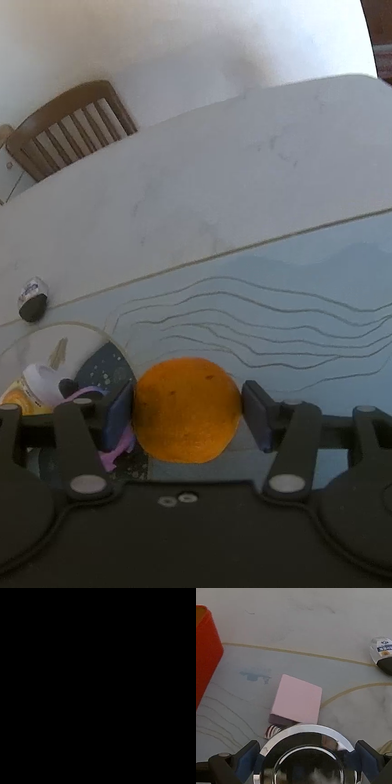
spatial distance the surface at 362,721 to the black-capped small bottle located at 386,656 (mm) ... 83
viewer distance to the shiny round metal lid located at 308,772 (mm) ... 115
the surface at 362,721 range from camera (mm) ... 188
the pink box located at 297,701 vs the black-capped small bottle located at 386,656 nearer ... pink box
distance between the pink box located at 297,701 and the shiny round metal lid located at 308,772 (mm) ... 76
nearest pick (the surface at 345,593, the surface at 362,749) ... surface at 362,749
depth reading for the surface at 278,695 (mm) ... 177
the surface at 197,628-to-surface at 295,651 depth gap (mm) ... 63
